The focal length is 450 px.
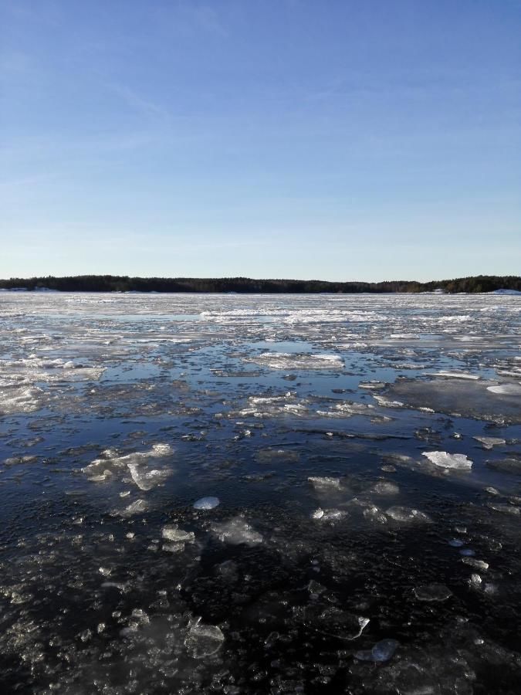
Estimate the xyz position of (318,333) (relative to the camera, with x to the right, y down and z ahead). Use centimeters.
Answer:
(207, -48, 1592)

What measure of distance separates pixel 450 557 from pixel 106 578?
2153 millimetres

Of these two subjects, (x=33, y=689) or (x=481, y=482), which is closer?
(x=33, y=689)

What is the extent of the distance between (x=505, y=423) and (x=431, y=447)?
61.1 inches

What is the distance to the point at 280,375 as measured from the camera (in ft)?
28.0

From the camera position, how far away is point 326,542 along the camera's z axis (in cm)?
304

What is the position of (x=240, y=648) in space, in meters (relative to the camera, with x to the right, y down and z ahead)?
(-0.10, 1.46, 2.17)

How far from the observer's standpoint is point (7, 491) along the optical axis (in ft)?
12.0

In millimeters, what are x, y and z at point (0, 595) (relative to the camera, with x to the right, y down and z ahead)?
(-1459, 1392, 2500)

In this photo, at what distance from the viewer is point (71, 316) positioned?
23984mm

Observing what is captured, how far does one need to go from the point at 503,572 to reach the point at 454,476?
4.44 feet

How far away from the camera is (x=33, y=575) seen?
8.74 ft

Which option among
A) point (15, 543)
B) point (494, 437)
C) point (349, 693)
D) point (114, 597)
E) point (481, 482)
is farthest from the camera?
point (494, 437)

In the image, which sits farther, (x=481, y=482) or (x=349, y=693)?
(x=481, y=482)

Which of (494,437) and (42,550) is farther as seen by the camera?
(494,437)

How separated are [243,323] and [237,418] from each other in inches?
571

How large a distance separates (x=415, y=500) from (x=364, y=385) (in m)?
4.06

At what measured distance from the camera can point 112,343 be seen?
12.9 metres

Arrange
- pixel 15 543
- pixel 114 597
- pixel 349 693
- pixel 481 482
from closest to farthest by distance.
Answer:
pixel 349 693 → pixel 114 597 → pixel 15 543 → pixel 481 482

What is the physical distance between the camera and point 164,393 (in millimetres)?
6988

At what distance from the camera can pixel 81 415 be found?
580cm

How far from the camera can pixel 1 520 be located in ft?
10.7

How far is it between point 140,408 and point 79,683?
4.34 metres
